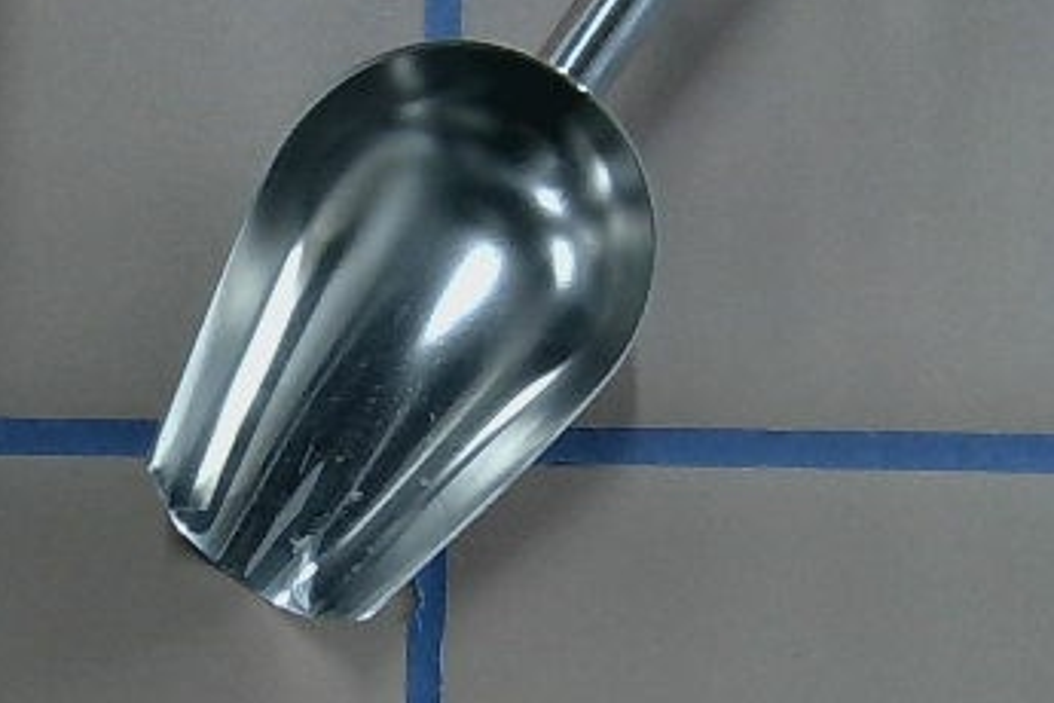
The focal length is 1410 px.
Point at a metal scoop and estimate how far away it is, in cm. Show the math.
Pixel: (404, 343)
Edges: (321, 101), (655, 238)
Apparent size = √((655 − 321)² + (238 − 101)²) = 361 px
Physical size ≈ 8.5 cm
Depth = focal length × physical size ÷ apparent size = 1410 × 8.5 ÷ 361 = 33.2 cm
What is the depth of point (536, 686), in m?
0.367
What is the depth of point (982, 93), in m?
0.365
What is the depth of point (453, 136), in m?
0.341
